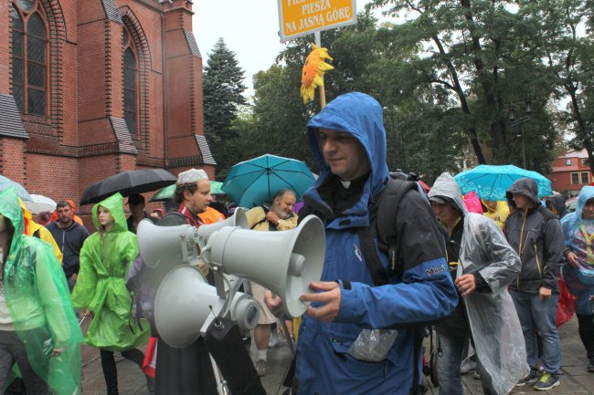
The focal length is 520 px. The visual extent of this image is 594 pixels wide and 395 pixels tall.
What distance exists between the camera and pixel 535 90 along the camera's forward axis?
65.9ft

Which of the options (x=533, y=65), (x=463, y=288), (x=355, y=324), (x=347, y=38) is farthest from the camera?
(x=347, y=38)

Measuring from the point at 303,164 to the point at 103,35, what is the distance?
15.3 m

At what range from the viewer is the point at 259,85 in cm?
5184

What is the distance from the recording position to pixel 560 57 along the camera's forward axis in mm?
24141

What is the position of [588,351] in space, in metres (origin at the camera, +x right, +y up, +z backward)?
(3.17, -1.68, -5.64)

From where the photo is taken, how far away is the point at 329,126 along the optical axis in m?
1.86

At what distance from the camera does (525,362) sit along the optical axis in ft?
12.1

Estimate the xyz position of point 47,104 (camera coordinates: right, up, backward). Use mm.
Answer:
(-8930, 3330, -18500)

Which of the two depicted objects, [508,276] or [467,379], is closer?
[508,276]

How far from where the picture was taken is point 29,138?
57.5 feet

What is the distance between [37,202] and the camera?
13461 mm

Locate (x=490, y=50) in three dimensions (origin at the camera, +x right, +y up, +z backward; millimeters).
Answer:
(7728, 5883, -20703)

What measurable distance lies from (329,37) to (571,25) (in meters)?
17.3

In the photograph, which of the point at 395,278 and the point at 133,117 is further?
the point at 133,117

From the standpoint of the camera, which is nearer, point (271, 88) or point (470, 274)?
point (470, 274)

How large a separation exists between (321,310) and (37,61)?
19.8 metres

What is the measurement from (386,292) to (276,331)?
18.9ft

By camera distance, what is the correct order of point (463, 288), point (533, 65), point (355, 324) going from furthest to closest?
point (533, 65), point (463, 288), point (355, 324)

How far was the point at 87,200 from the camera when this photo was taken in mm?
8625

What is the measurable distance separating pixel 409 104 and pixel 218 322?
2290 centimetres

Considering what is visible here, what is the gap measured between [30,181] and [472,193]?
15107mm

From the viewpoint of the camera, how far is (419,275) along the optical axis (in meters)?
1.70
